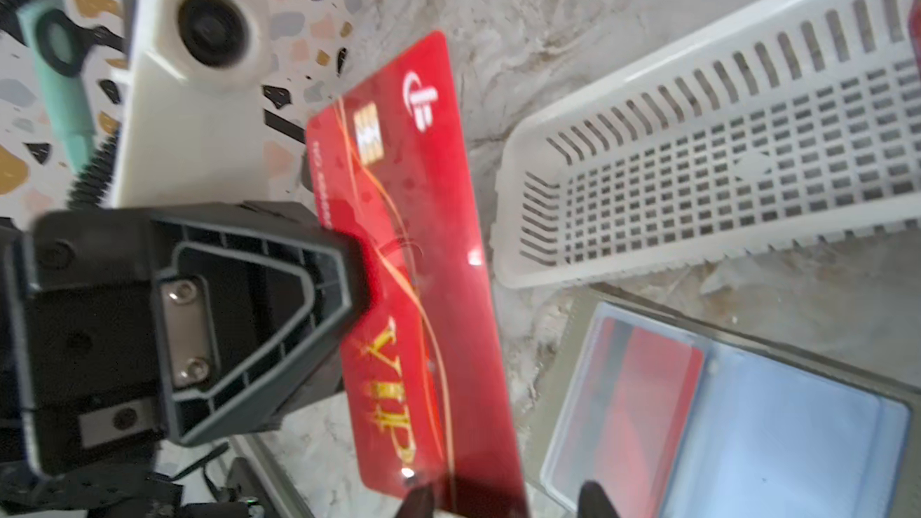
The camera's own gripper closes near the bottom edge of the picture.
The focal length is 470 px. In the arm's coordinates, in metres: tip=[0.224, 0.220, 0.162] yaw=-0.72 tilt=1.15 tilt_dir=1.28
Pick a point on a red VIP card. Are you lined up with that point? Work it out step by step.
Red VIP card: pixel (423, 370)
Spot straight below the gripper: (508, 509)
Error right in the picture ≈ -0.004 m
Error up in the picture ≈ 0.023 m
Picture right, in the arm's axes = (cos(yaw), sin(yaw)) = (cos(-0.72), sin(-0.72)) = (0.752, -0.659)
Picture up, in the arm's axes = (-sin(yaw), cos(yaw)) = (0.659, 0.752)
Move = error right × picture right + error up × picture up = -0.004 × (0.752, -0.659) + 0.023 × (0.659, 0.752) = (0.012, 0.020) m
Target = tip + move = (0.224, 0.220) + (0.012, 0.020) = (0.236, 0.240) m
Distance to move = √(0.012² + 0.020²) = 0.023 m
Lined up (within 0.02 m)? 0.023 ≥ 0.02, so no
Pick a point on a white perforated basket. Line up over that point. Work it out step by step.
White perforated basket: pixel (755, 139)
Spot straight below the gripper: (508, 509)
Error right in the picture ≈ 0.040 m
Error up in the picture ≈ 0.155 m
Picture right, in the arm's axes = (cos(yaw), sin(yaw)) = (cos(-0.72), sin(-0.72)) = (0.752, -0.659)
Picture up, in the arm's axes = (-sin(yaw), cos(yaw)) = (0.659, 0.752)
Move = error right × picture right + error up × picture up = 0.040 × (0.752, -0.659) + 0.155 × (0.659, 0.752) = (0.132, 0.090) m
Target = tip + move = (0.224, 0.220) + (0.132, 0.090) = (0.356, 0.310) m
Distance to move = √(0.132² + 0.090²) = 0.160 m
Lined up already (within 0.02 m)? 0.160 ≥ 0.02, so no
